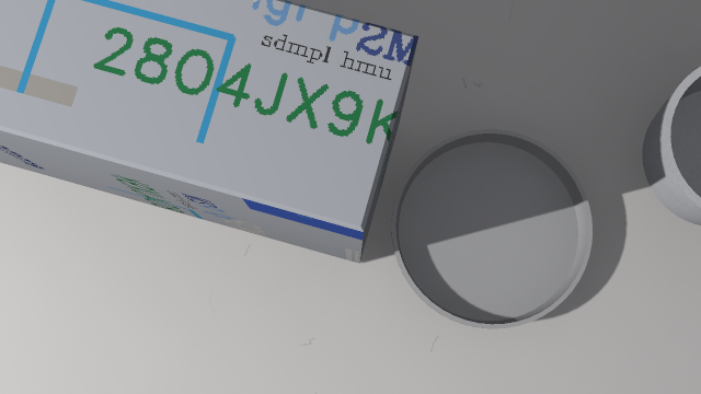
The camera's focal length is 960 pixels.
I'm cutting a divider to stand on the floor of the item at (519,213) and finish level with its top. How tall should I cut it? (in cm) 0.7
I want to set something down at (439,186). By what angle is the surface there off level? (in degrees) 0
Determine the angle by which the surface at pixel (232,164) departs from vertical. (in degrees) 90
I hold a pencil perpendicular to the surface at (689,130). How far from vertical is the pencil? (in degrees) 0
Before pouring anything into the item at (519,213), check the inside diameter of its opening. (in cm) 5.1
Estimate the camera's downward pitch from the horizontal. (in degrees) 82
